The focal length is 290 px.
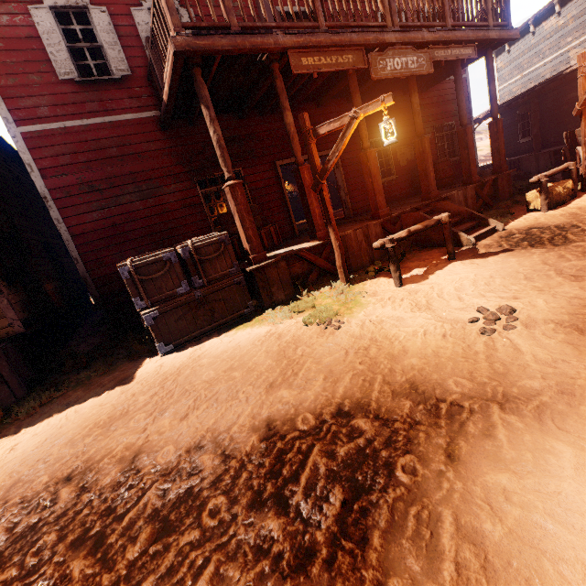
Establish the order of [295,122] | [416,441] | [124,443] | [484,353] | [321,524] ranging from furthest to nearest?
[295,122]
[124,443]
[484,353]
[416,441]
[321,524]

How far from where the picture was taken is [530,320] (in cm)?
319

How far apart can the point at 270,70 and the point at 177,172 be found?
3.41 meters

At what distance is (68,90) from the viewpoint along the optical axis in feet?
21.4

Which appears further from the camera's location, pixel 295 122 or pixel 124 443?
pixel 295 122

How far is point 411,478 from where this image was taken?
6.16 ft

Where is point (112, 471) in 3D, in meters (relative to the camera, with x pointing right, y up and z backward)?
(-1.75, -1.72, -2.83)

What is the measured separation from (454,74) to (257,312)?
29.4ft

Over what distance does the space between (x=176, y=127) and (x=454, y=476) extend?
8.89m

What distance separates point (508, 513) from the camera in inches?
61.8

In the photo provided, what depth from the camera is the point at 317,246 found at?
270 inches

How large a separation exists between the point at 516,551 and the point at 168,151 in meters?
8.98

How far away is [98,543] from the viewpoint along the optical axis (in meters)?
2.12

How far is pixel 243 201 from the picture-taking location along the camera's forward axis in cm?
581

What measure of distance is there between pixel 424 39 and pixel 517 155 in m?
15.1

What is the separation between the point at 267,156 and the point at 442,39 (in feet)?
17.0

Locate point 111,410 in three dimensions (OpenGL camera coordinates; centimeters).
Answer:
(-245, -159, -396)

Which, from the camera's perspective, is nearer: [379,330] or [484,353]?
[484,353]

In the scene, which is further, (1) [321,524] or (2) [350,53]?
(2) [350,53]

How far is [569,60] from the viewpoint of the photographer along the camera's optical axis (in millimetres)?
13266

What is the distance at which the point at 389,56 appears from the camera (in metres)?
6.52

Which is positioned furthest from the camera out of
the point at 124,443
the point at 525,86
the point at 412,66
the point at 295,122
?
the point at 525,86

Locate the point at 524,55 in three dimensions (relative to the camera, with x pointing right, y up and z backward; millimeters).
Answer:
(12156, 12494, -15406)
